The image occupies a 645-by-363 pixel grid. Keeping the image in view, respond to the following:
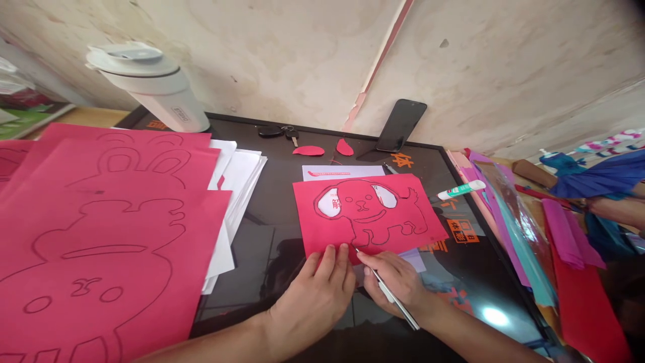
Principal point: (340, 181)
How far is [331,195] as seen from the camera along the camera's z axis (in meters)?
0.322

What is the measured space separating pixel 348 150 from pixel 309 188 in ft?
0.584

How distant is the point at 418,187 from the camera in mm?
382

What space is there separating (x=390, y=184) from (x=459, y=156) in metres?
0.353

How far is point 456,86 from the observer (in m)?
0.324

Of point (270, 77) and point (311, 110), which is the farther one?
point (311, 110)

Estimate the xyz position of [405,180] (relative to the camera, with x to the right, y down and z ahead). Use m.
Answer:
(0.159, -0.002, 0.385)

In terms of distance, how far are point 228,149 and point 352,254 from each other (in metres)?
0.355

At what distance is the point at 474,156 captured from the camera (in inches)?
21.73

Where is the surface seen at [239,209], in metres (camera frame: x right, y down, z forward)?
(-0.172, 0.064, 0.268)

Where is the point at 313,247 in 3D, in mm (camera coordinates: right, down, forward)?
(-45, 142, 258)

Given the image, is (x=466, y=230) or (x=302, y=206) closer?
(x=302, y=206)

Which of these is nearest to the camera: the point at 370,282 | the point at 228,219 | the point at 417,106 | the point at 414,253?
the point at 370,282

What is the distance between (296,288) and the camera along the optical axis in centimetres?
18.8

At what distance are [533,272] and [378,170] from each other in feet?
1.461

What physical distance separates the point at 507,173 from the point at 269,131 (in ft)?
2.527

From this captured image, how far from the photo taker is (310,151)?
37.7 cm

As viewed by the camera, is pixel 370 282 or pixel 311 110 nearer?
pixel 370 282

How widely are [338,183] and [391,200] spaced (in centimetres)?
12.7

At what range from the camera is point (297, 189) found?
1.019 feet

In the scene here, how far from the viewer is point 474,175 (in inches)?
19.02

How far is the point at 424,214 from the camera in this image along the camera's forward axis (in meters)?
0.352

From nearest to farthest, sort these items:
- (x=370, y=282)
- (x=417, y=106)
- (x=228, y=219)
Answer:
(x=370, y=282), (x=228, y=219), (x=417, y=106)
